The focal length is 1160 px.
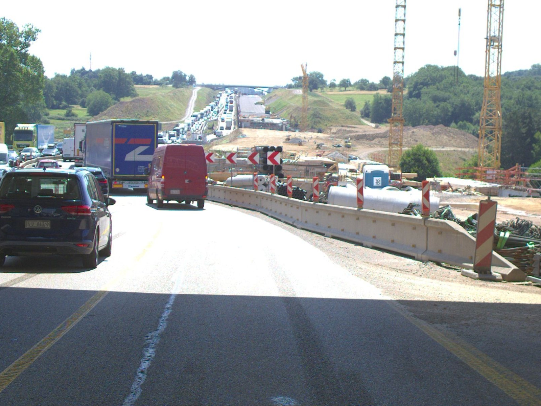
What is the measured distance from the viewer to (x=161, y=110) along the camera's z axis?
62.8 meters

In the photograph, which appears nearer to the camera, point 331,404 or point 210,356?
point 331,404

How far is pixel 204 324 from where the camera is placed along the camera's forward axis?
1223 centimetres

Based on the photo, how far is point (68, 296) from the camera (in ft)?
48.3

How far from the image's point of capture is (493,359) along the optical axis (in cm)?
1008

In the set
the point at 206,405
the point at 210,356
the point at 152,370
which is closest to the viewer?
the point at 206,405

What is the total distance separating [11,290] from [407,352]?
6.83 m

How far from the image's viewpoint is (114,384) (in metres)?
8.62

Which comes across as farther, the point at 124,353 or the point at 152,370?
the point at 124,353

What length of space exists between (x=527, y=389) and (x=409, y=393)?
94 centimetres

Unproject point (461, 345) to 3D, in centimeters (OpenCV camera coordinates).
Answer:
(179, 133, 1086)

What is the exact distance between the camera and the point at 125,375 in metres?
8.97

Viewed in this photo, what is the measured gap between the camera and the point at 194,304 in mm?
14157

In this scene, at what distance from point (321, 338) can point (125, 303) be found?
3552 millimetres

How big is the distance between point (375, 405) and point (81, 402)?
2.01m

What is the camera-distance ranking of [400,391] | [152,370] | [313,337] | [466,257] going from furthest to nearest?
[466,257] > [313,337] > [152,370] > [400,391]

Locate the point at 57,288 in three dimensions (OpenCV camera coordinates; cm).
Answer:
(-292, 116, 1590)

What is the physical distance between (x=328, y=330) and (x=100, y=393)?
157 inches

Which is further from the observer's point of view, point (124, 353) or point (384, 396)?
point (124, 353)

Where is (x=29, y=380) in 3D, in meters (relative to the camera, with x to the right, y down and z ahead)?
(-1.82, 1.33, 8.74)

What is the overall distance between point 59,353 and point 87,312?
9.78 ft

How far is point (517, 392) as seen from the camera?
8.48 metres

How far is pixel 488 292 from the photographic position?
52.7 ft
